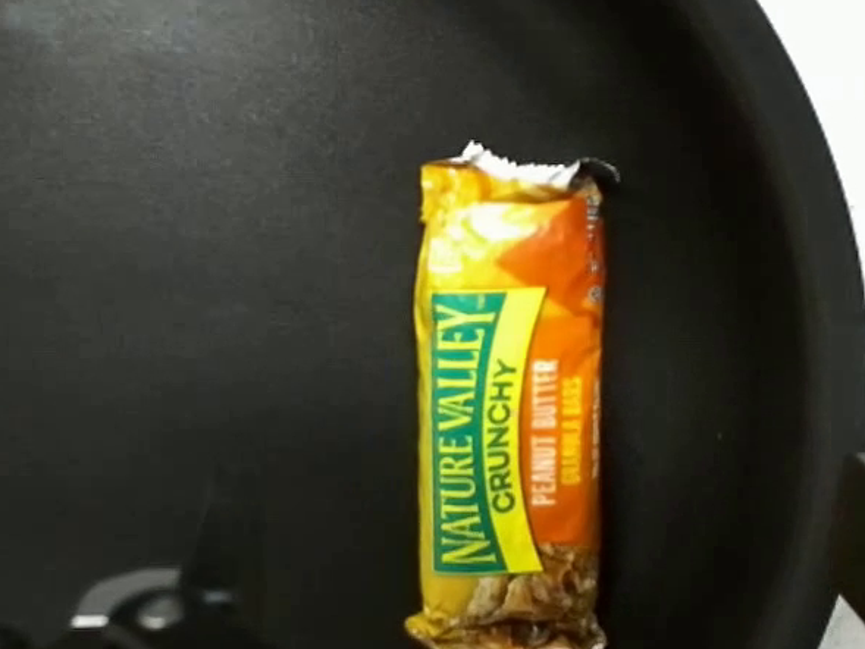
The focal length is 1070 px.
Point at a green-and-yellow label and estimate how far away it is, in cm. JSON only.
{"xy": [485, 317], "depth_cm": 23.0}
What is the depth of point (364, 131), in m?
0.243
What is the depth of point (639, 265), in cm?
24.1
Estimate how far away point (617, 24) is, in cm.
21.8
